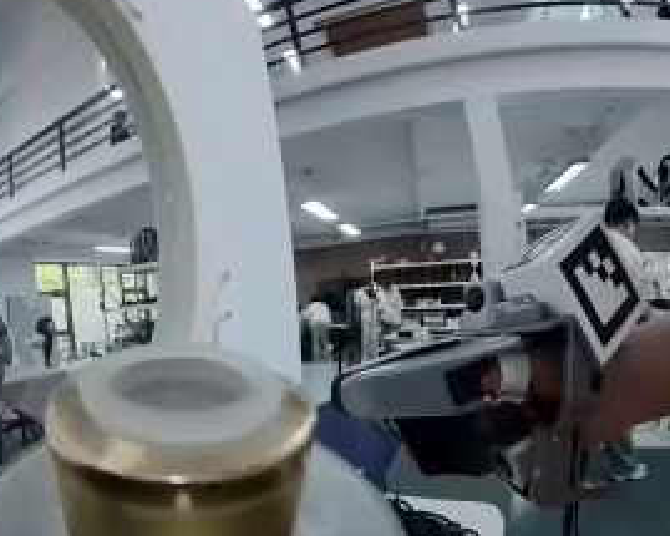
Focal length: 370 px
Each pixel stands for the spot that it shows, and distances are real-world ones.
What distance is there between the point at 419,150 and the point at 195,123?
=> roughly 3.57 m
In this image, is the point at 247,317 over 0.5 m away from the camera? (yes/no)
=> yes
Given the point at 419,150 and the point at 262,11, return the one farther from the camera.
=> The point at 419,150 is further.
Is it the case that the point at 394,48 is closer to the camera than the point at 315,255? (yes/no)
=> yes
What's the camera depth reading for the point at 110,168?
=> Roughly 3.42 m from the viewpoint.
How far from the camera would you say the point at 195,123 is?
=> Depth: 0.53 m.
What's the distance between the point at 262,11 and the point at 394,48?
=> 1.33 m or so.
